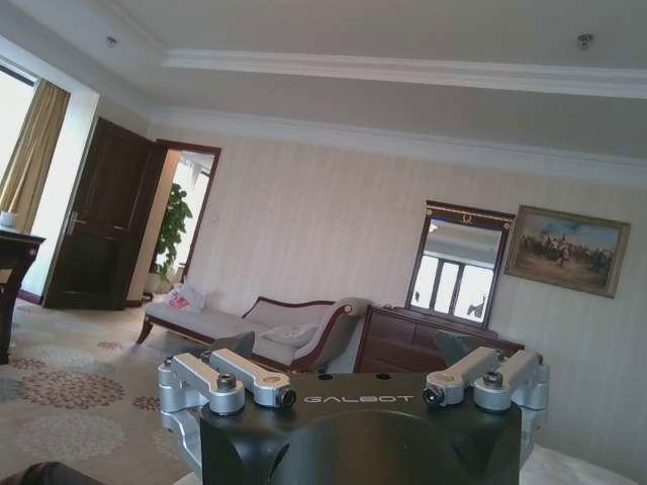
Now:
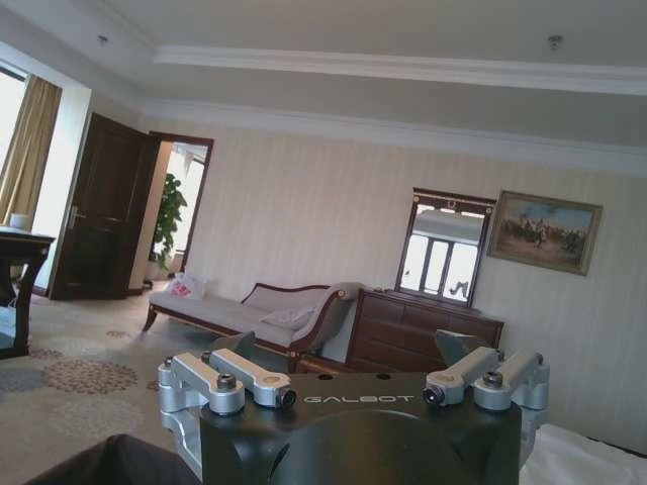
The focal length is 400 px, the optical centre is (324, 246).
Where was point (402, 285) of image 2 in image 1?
[413, 303]
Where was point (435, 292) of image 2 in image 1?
[448, 311]
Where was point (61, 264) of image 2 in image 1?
[57, 271]
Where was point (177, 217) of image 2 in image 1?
[181, 229]
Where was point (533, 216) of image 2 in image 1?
[554, 233]
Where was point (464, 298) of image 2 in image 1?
[479, 318]
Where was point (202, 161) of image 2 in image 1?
[209, 172]
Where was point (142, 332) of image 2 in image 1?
[135, 345]
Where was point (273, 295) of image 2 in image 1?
[276, 310]
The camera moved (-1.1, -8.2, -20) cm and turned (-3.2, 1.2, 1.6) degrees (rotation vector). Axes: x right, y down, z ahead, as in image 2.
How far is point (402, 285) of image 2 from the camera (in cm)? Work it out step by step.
In image 1: (413, 303)
Lens distortion: small
Without the rotation = (413, 303) rotated by (3.2, -1.2, -1.6) degrees = (405, 278)
Disparity in y = 278 - 285 = -7 px, too small to triangulate
Estimated depth ≈ 380.4 cm
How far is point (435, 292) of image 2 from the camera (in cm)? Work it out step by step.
In image 1: (448, 311)
Lens distortion: small
Without the rotation = (448, 311) rotated by (3.2, -1.2, -1.6) degrees = (439, 285)
Disparity in y = 285 - 292 = -7 px, too small to triangulate
Estimated depth ≈ 372.4 cm
